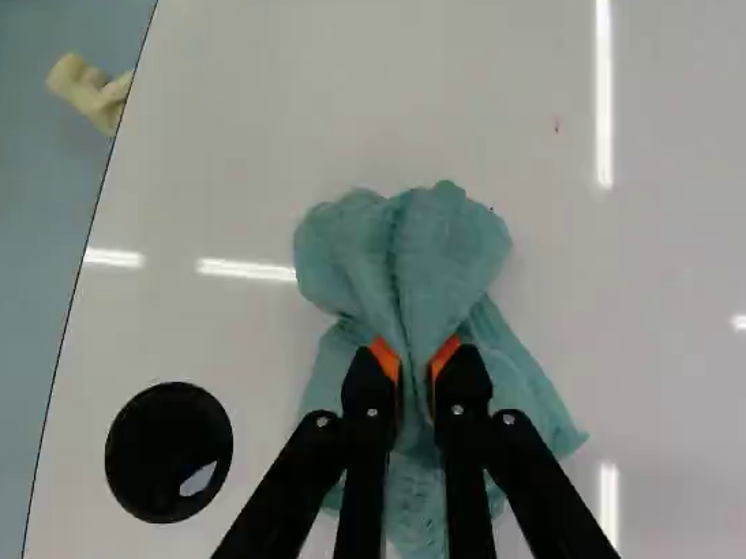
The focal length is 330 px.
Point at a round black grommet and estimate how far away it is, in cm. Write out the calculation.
Location: (169, 453)
Edges: (169, 383), (169, 522)
Span in pixels = 522 − 383 = 139 px
Real span ≈ 8.9 cm
Distance from the camera = focal length × real span / span in pixels = 330 × 8.9 / 139 = 21.1 cm
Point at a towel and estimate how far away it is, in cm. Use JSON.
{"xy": [434, 255], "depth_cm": 18.4}
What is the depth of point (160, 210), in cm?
25.2
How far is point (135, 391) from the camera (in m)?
0.224
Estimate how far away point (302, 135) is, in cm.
26.4
